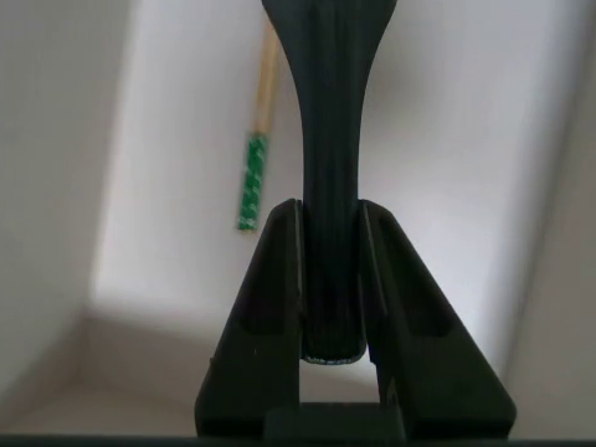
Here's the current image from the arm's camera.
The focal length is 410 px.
depth offset the point at (x=257, y=19) relative to the point at (x=355, y=345): 0.165 m
depth offset the point at (x=514, y=183) relative to the point at (x=586, y=340): 0.070 m
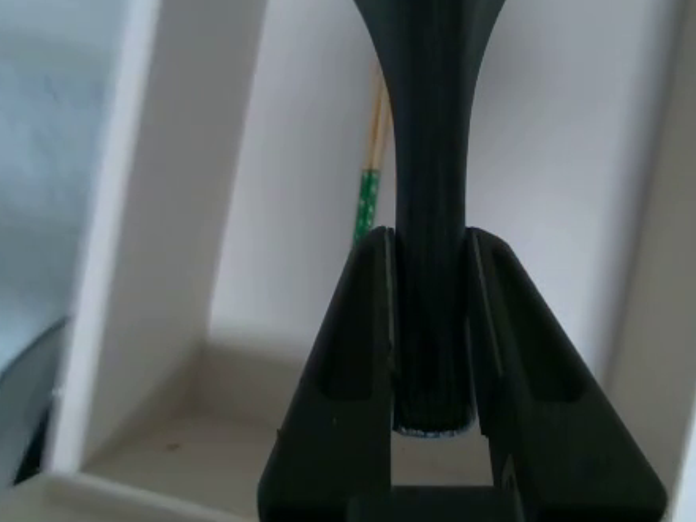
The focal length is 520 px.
depth offset the point at (x=276, y=277) relative to the point at (x=139, y=389): 0.060 m
